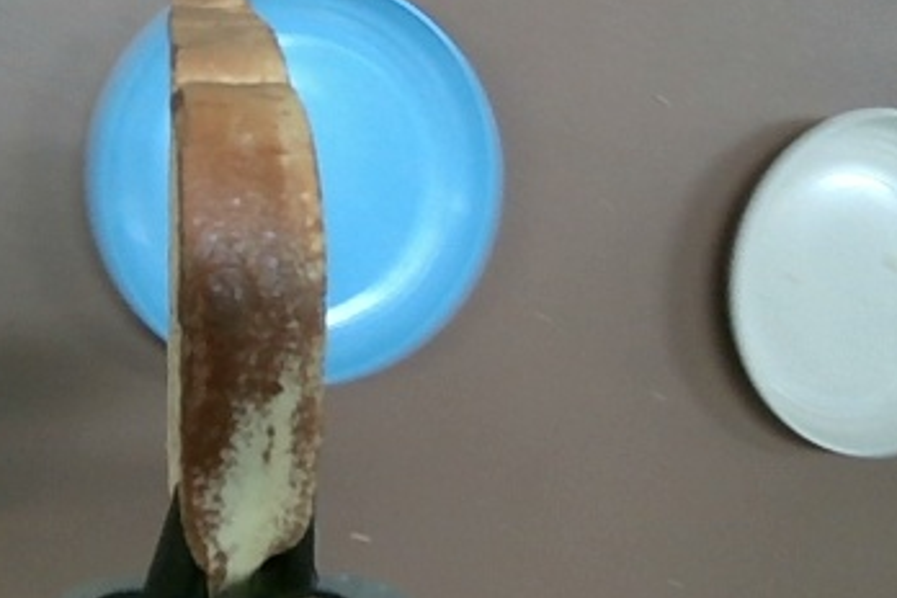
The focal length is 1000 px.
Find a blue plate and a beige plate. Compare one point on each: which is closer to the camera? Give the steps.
Blue plate: at (398, 150), depth: about 50.4 cm
Beige plate: at (877, 282), depth: about 58.1 cm
Comparison: 50.4 < 58.1
Closer to the camera: blue plate
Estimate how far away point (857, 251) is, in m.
0.577
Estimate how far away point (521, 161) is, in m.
0.529
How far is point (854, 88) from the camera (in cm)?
58.2
